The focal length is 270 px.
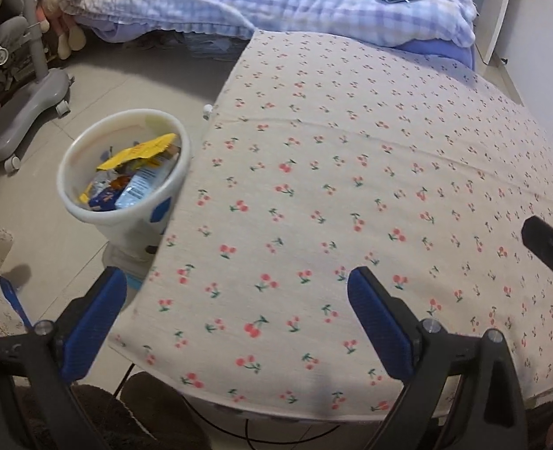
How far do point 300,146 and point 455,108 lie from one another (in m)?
0.31

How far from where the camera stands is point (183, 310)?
0.656ft

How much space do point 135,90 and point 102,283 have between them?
1038mm

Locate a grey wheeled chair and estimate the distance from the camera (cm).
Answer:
(23, 103), 66.3 cm

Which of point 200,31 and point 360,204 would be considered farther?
point 200,31

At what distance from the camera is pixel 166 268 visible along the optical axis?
219 millimetres

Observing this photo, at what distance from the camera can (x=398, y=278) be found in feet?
0.71

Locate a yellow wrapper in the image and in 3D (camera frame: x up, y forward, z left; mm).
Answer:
[142, 151], at (92, 304, 169)

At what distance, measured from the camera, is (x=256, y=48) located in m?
0.42

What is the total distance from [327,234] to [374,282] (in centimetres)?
13.5

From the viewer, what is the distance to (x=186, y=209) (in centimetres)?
25.1

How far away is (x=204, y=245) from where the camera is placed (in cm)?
23.1

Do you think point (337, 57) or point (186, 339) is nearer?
point (186, 339)

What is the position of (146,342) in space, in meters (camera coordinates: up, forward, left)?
(-0.099, 0.186, 0.100)

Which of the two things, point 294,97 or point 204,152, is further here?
point 294,97

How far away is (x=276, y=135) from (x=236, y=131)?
0.05 metres

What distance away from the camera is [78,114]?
30.49 inches

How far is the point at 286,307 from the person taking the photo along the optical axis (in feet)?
0.66

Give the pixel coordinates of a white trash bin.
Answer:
(124, 186)

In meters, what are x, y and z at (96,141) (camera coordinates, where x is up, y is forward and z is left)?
(0.119, 0.321, 0.264)
